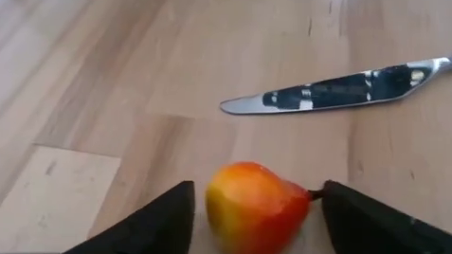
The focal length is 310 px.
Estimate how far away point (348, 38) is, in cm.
16.4
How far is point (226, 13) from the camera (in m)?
0.184
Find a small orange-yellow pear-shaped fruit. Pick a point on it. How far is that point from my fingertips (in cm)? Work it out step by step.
Where the fingertips would meet: at (261, 198), depth ≈ 11.0 cm
Small orange-yellow pear-shaped fruit: at (256, 203), depth ≈ 8.7 cm
Forward = object depth − fingertip depth = 8.7 − 11.0 = -2.3 cm
Right of the fingertips ≈ -0.3 cm
Down from the fingertips ≈ -0.2 cm
Total distance = √(forward² + right² + down²) = √((-2.3)² + (-0.3)² + (-0.2)²) = 2.3 cm
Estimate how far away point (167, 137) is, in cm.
13.5
